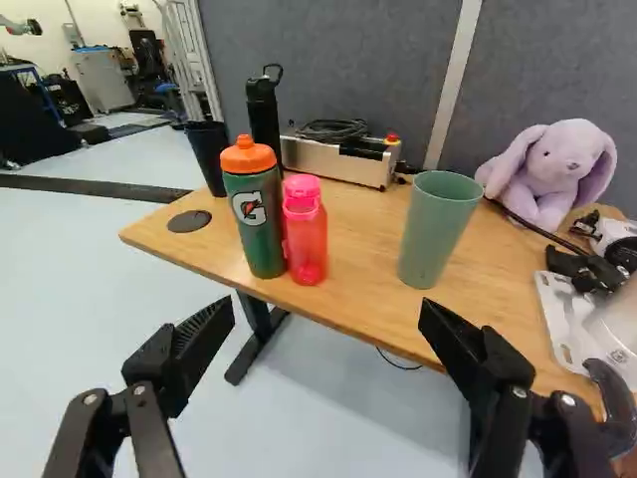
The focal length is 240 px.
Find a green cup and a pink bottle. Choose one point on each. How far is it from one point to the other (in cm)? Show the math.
Green cup: pixel (436, 230), depth ≈ 30.0 cm
Pink bottle: pixel (304, 230), depth ≈ 31.1 cm
Offset in the image plane ≈ 16.9 cm
Depth offset = 31.1 - 30.0 = 1.1 cm
Total distance = sqrt(offset in the image plane^2 + depth offset^2) = sqrt(16.9^2 + 1.1^2) = 16.9 cm
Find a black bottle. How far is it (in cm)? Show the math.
Position in the image: (265, 113)
Opposite edges: (248, 114), (278, 115)
Apparent size = sqrt((278 - 248)^2 + (115 - 114)^2) = 30 px
True size ≈ 6.8 cm
Depth = focal length * true size / apparent size = 240 * 6.8 / 30 = 54.4 cm
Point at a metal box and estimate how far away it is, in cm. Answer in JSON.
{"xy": [338, 160], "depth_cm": 62.6}
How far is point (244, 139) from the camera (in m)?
0.279
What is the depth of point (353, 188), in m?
0.635
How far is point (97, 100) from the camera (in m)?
4.081
